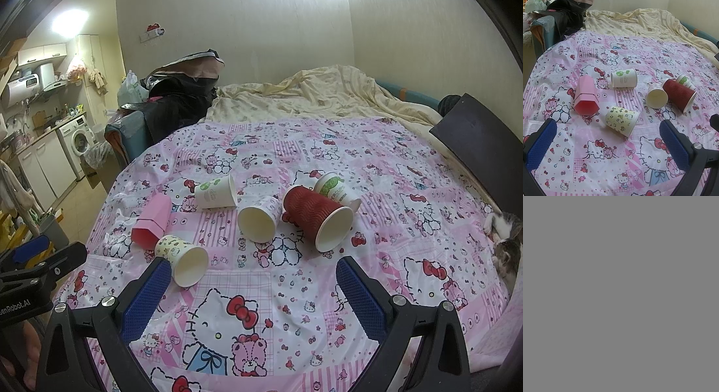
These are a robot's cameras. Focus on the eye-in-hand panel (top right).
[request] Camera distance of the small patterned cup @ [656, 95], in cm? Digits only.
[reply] 34.9
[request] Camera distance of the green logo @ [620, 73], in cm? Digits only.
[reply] 40.2
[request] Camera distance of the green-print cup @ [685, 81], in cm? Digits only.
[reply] 39.8
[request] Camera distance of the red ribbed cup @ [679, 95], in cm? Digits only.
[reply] 35.3
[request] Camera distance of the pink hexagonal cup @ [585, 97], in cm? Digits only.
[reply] 30.3
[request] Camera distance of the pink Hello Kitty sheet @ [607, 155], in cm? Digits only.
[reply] 23.8
